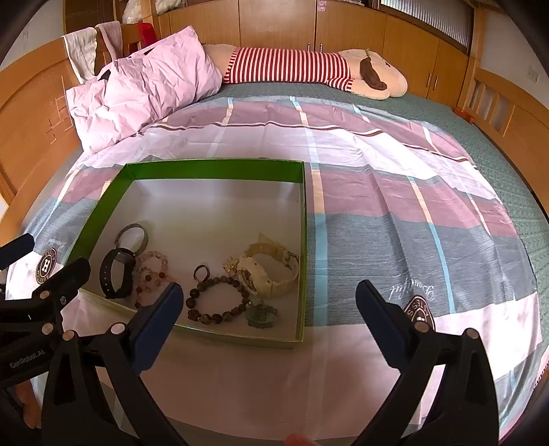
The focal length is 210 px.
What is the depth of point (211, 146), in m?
0.408
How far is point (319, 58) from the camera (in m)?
0.675
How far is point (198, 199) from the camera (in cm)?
30.8
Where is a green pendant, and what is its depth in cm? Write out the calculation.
Pixel: (262, 314)
Endpoints: (246, 310), (276, 319)
Apparent size = sqrt((276 - 246)^2 + (319 - 310)^2) = 31 px
True size: about 3.1 cm
Depth = focal length * true size / apparent size = 210 * 3.1 / 31 = 21.0 cm
